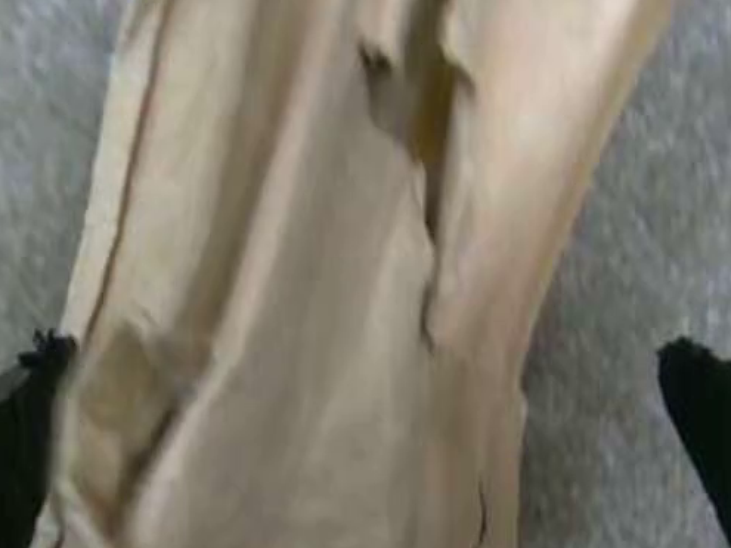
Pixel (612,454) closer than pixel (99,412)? no
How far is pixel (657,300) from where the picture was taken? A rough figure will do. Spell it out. sixteen centimetres
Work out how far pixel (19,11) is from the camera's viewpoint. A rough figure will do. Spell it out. fourteen centimetres
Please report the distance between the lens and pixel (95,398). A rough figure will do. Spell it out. eleven centimetres
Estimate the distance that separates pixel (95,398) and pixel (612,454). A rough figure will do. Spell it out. eleven centimetres
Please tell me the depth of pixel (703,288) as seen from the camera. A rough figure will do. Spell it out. sixteen centimetres
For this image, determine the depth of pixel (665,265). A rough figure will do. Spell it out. sixteen centimetres
